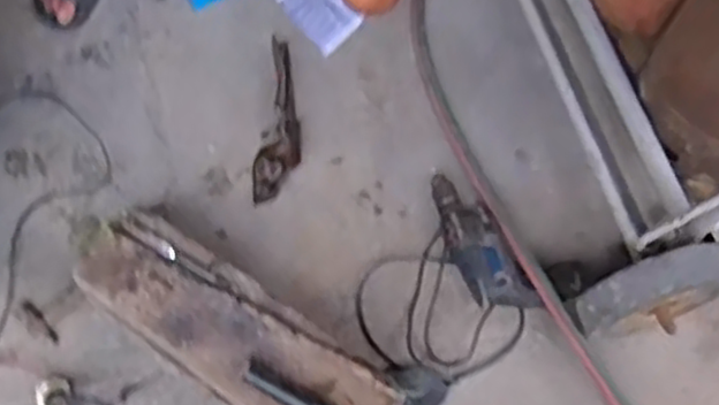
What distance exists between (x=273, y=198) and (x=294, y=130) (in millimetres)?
133

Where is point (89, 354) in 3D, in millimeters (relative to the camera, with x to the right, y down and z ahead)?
(-442, 250, 1331)

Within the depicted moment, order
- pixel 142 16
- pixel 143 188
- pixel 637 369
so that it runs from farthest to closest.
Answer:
pixel 142 16, pixel 143 188, pixel 637 369

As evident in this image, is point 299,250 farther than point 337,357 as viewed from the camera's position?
Yes

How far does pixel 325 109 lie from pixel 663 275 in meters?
0.66

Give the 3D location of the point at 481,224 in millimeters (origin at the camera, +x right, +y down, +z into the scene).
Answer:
(202, 38, 1375)

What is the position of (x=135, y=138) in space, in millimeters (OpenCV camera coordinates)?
(-408, -116, 1504)

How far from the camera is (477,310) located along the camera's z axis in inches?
54.16

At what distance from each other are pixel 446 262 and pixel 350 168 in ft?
0.80

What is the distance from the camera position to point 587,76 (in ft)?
4.61

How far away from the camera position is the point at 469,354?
1341 mm

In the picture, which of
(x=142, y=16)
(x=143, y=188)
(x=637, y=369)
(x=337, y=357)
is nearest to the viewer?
(x=337, y=357)

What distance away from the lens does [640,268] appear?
119.7 centimetres

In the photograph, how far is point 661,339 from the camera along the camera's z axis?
1.33m

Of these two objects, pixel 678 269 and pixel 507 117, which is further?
pixel 507 117

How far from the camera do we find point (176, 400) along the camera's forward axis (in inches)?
51.20

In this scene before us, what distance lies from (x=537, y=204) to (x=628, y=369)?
0.33m

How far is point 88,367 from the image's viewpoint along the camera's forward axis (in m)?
1.33

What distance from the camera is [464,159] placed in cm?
148.5

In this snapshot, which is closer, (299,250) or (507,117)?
(299,250)

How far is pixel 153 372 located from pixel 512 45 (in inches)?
35.51

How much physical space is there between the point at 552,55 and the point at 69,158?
34.54 inches

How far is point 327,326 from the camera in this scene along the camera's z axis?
4.388 ft
